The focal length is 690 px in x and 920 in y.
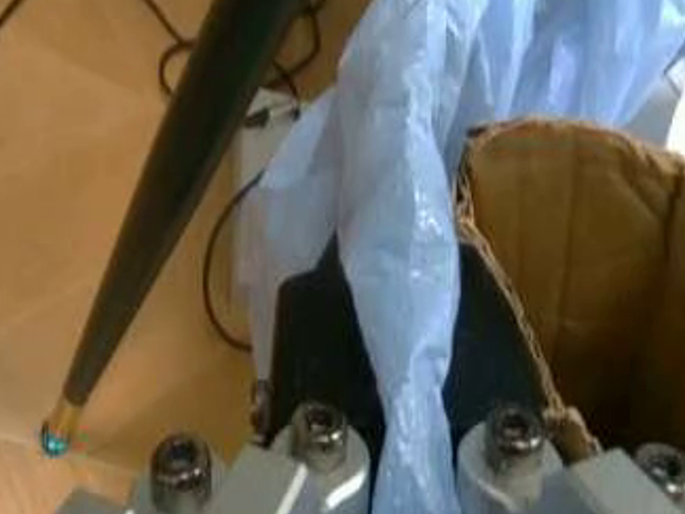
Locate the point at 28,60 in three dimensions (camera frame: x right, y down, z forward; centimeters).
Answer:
(-42.9, -20.1, 92.6)

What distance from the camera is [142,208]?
513 millimetres

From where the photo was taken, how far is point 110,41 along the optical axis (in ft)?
3.274

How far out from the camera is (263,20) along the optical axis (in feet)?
1.342

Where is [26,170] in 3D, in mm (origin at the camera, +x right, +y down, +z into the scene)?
(-406, -83, 870)

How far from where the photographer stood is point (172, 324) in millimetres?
883

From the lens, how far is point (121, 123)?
0.955m

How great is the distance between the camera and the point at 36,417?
0.773m

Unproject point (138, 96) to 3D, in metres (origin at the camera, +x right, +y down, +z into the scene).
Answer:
(-0.294, -0.173, 0.985)

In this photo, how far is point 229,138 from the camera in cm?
47.3

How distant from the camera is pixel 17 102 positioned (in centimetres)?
89.7

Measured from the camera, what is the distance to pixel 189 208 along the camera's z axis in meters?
0.515
